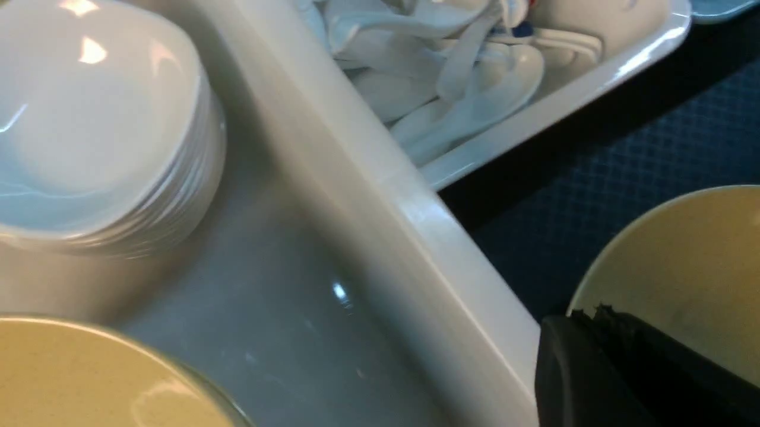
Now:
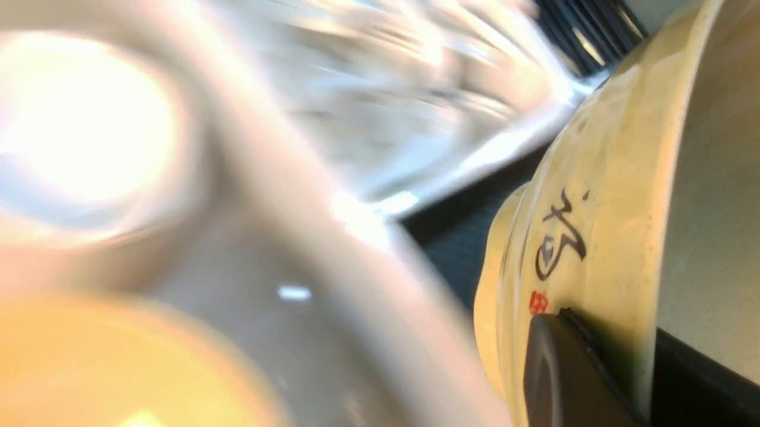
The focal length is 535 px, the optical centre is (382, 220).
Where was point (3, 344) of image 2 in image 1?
out of view
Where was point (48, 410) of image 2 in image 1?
out of view
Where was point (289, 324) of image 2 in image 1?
[330, 329]
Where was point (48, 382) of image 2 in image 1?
out of view
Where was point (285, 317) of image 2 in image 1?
[324, 321]
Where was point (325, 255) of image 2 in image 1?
[363, 244]
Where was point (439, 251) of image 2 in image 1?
[508, 225]
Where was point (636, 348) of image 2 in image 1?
on the gripper
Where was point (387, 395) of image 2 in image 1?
[457, 410]
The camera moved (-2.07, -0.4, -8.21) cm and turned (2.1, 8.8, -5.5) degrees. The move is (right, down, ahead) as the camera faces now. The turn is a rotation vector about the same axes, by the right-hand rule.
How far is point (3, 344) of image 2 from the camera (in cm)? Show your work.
In image 1: out of view, so can't triangulate
Depth by eye ≈ 25.1 cm
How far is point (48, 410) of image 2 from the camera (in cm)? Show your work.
In image 1: out of view, so can't triangulate
Depth by eye ≈ 27.6 cm
